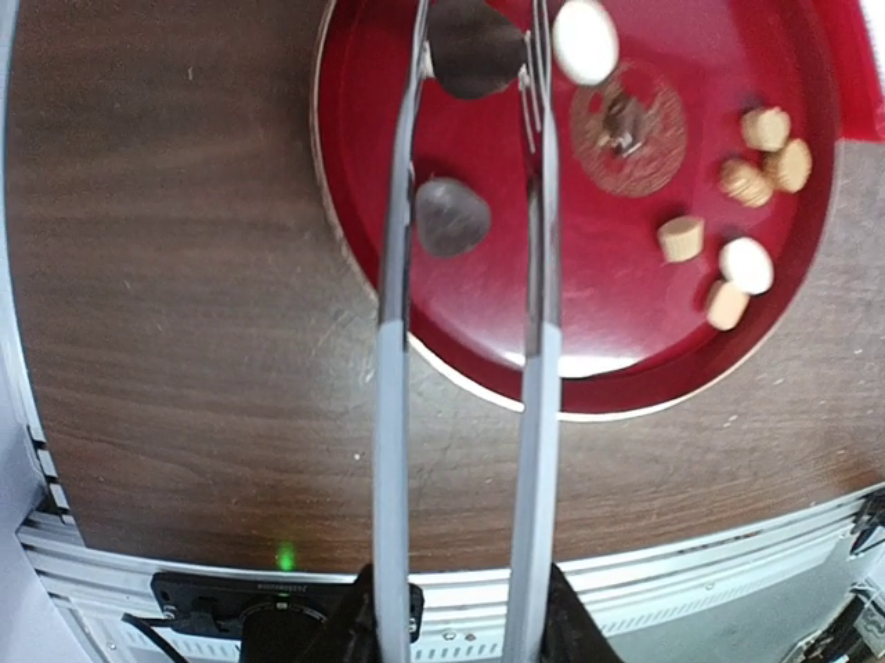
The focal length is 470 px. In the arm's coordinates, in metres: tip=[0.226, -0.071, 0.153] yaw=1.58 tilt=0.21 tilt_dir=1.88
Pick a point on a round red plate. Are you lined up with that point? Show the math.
Round red plate: at (701, 61)
Where the gripper would land: (400, 347)
Offset right in the image ≈ 0.160 m
Offset up in the image ≈ 0.157 m
Image right, in the arm's axes = (cos(yaw), sin(yaw)) = (cos(1.58), sin(1.58)) = (-0.009, 1.000)
Image up, in the arm's axes = (-sin(yaw), cos(yaw)) = (-1.000, -0.009)
Move = offset right * image right + offset up * image up = 0.160 * (-0.009, 1.000) + 0.157 * (-1.000, -0.009) = (-0.158, 0.159) m
Goal = tip + move = (0.226, -0.071) + (-0.158, 0.159) = (0.068, 0.088) m
Distance to move = sqrt((-0.158)^2 + 0.159^2) = 0.224 m
Lined up (within 0.02 m)? 0.224 >= 0.02, so no
